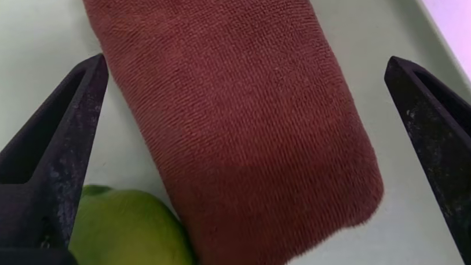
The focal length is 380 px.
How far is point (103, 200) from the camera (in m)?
0.129
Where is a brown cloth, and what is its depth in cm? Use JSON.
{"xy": [225, 68], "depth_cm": 12.4}
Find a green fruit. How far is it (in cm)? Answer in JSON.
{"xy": [130, 245], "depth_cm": 11.5}
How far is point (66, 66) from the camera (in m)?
0.182
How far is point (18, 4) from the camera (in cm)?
18.8
